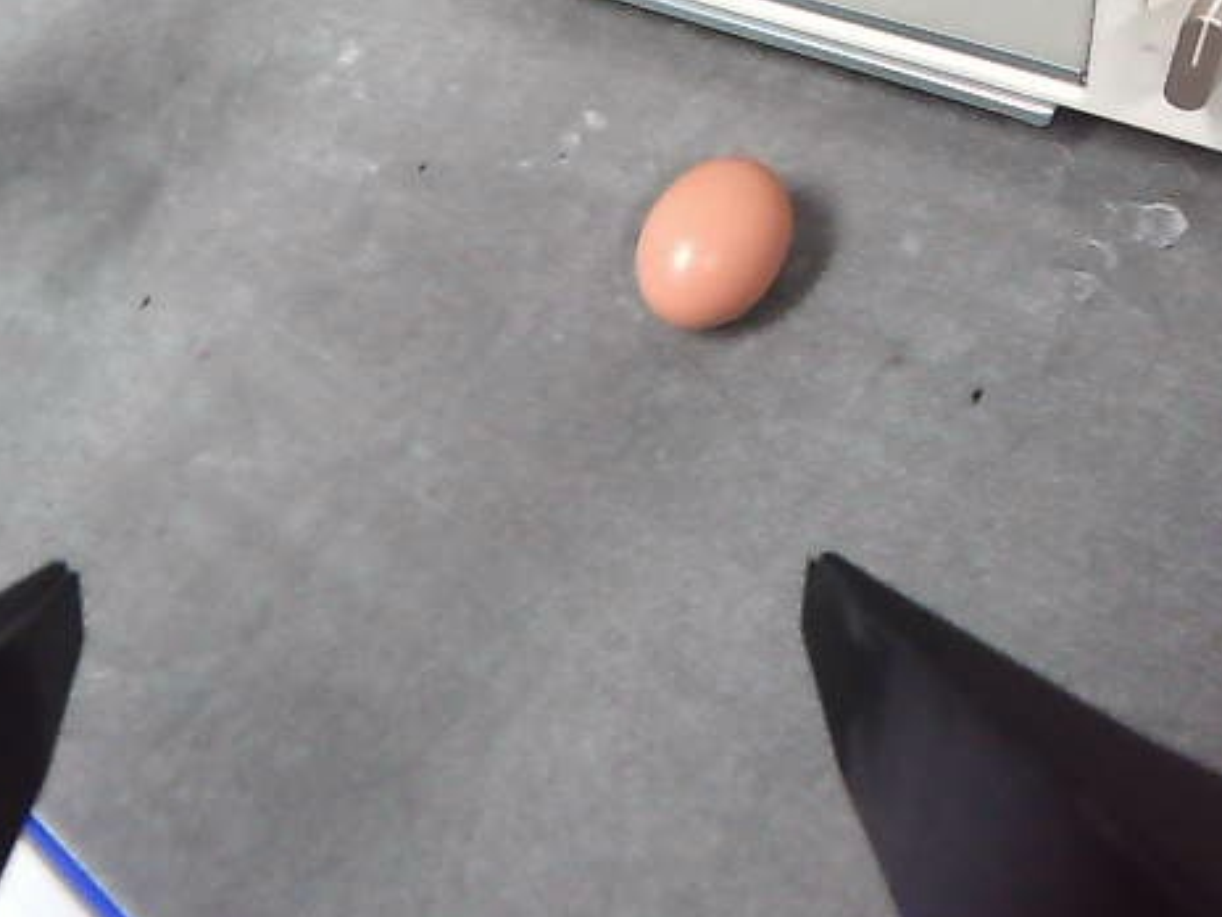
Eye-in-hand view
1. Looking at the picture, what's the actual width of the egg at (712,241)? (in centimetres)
Just about 5.6 centimetres.
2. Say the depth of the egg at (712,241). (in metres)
Looks like 0.356 metres.
